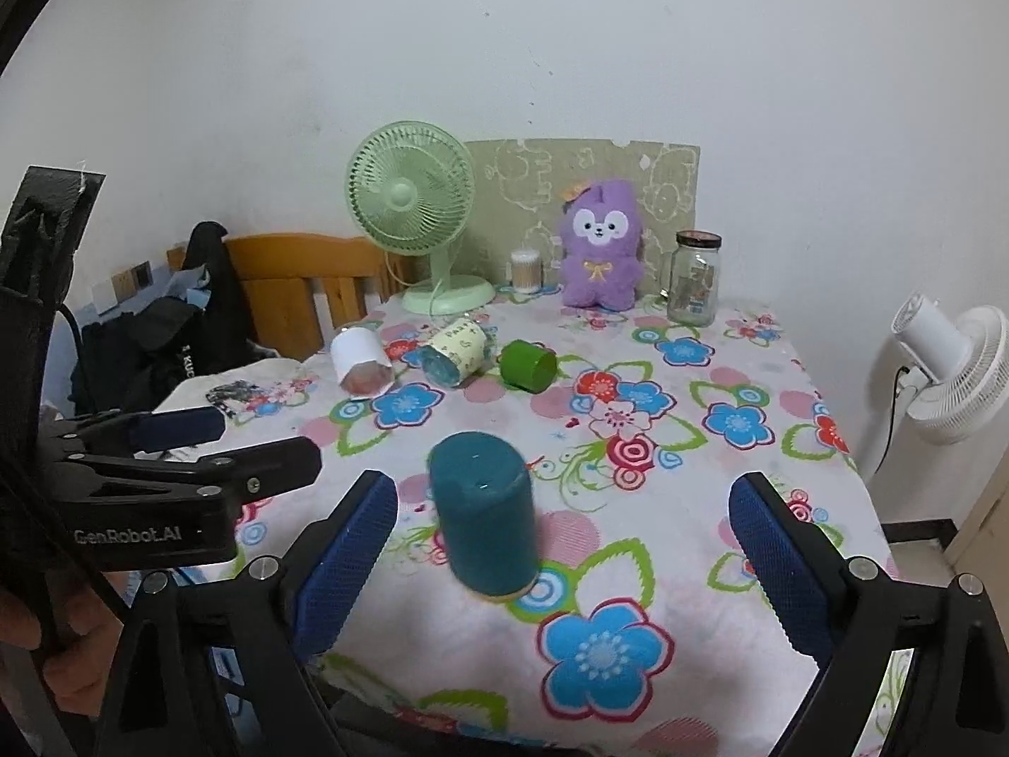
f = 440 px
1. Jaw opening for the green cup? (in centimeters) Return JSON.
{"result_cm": 6.9}
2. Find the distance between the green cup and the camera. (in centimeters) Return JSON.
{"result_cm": 47.7}
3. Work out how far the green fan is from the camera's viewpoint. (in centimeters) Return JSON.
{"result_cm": 57.6}
